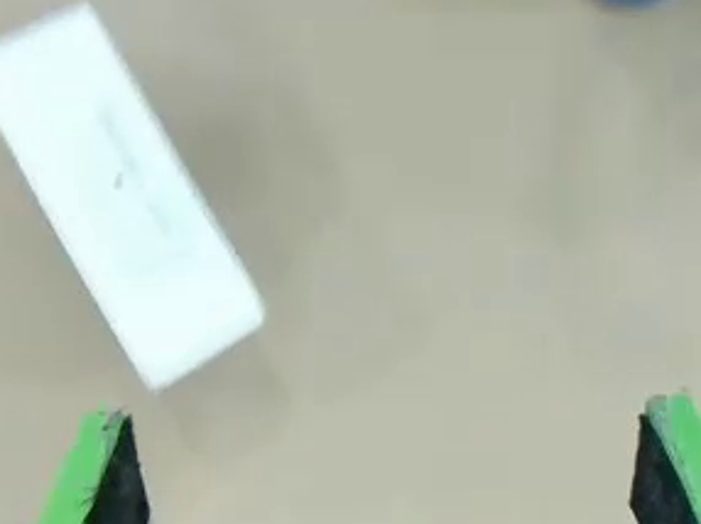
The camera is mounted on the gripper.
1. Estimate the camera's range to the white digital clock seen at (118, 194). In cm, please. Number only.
29
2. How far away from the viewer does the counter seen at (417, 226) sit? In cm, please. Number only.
39
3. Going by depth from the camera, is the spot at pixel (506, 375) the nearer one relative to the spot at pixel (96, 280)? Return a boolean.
False
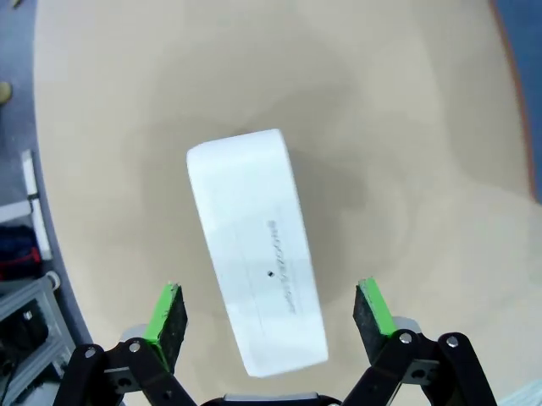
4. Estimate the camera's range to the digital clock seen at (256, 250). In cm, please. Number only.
14
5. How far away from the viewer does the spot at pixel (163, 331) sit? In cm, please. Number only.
11
